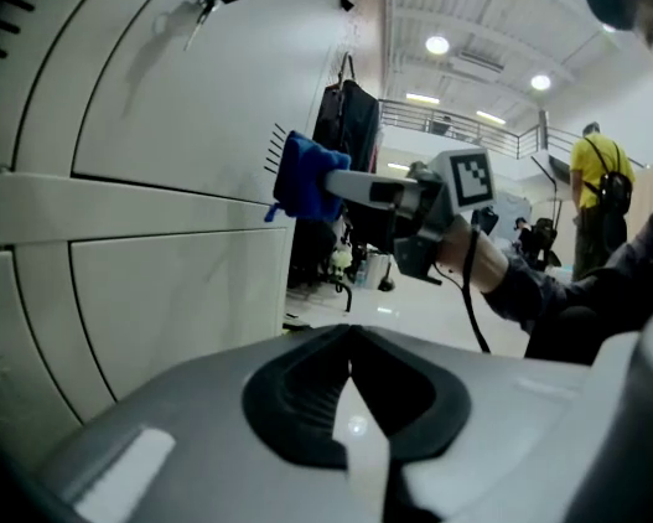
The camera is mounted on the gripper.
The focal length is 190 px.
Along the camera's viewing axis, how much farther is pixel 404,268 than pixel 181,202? Relative to pixel 181,202, pixel 404,268 is further back by 3.4 inches.
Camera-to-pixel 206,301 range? Pixel 206,301 sits 6.7 inches from the camera.
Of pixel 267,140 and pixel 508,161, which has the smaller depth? Out of pixel 267,140 and pixel 508,161, closest to the camera is pixel 267,140.
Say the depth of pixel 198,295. The distance between the lens and pixel 198,295 is 6.3 inches.
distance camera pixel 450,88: The camera is separated from pixel 450,88 by 102.6 inches.
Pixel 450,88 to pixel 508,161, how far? In the real scene, pixel 450,88 and pixel 508,161 are separated by 84.8 inches, point to point.
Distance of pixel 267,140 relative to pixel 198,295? Pixel 267,140 lies at a distance from pixel 198,295 of about 7.2 inches.
